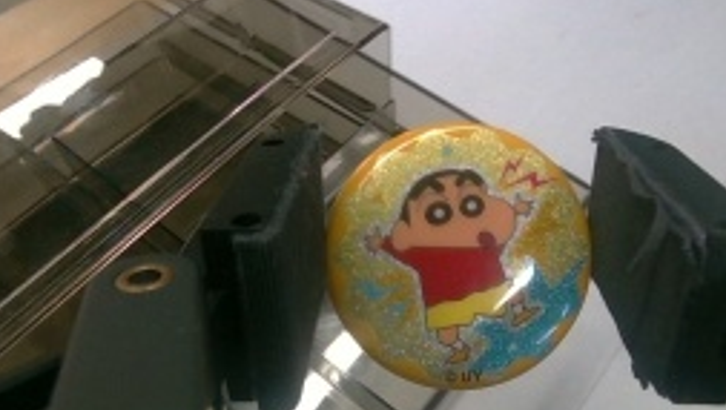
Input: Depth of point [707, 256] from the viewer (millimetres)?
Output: 71 millimetres or so.
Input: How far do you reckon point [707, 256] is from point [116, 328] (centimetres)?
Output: Roughly 6.8 centimetres.
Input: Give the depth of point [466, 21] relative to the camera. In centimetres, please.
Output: Approximately 34.2 centimetres.
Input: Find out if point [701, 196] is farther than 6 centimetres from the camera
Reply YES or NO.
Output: YES
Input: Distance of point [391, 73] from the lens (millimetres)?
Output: That's 187 millimetres.
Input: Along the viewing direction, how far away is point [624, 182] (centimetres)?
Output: Somewhere near 8.9 centimetres.
